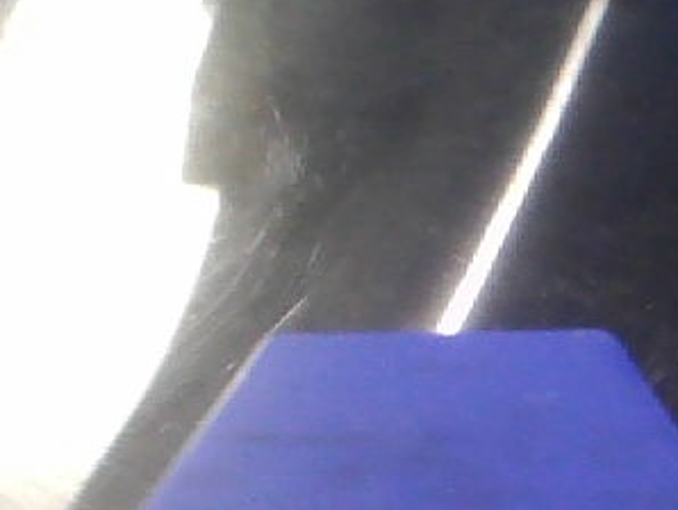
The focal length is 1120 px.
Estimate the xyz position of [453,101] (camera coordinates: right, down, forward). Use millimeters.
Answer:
(43, -57, 421)

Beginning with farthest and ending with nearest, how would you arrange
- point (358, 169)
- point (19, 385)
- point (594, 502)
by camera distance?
1. point (358, 169)
2. point (19, 385)
3. point (594, 502)

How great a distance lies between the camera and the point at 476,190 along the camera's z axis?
39.4 centimetres

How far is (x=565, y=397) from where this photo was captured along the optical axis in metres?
0.10

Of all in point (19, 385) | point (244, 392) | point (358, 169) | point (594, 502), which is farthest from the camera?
point (358, 169)

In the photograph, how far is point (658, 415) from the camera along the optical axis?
0.10 m

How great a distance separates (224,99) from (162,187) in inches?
1.82

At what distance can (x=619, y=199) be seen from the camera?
38.8 cm

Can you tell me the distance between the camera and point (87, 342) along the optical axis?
0.37m

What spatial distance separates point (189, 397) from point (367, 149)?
11.5 centimetres

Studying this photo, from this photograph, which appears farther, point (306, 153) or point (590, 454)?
point (306, 153)

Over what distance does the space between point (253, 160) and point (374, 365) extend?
30.3 cm

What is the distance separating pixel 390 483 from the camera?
8.8cm

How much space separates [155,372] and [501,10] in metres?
0.20

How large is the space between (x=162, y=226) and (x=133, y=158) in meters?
0.03

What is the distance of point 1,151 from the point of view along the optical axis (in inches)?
16.60

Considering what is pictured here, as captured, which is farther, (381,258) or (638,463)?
(381,258)

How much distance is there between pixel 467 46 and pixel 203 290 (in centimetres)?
14.6

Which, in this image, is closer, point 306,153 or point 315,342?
point 315,342

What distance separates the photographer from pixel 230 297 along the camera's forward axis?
37.5 centimetres

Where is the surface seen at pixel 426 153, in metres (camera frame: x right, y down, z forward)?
(0.032, -0.036, 0.406)

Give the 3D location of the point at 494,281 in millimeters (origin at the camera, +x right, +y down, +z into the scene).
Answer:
(52, 9, 370)

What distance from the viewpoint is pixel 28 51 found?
17.84 inches
